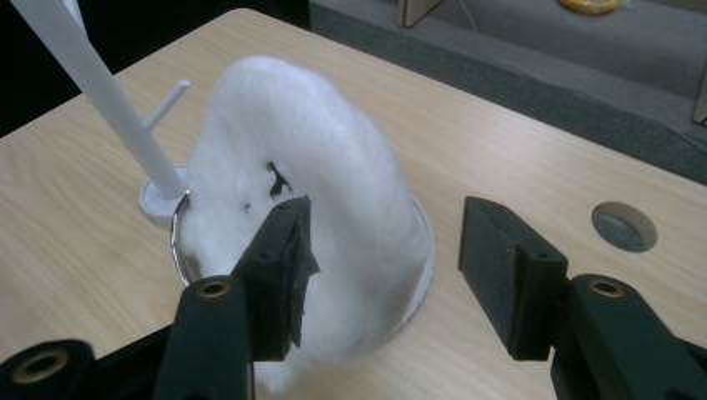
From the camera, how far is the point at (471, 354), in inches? 9.6 in
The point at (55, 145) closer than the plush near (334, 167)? no
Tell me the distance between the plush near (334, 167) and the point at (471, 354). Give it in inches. 7.2 in
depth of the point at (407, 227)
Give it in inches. 5.1 in
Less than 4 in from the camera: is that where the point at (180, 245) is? no
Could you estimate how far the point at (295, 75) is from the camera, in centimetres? 14.8 cm
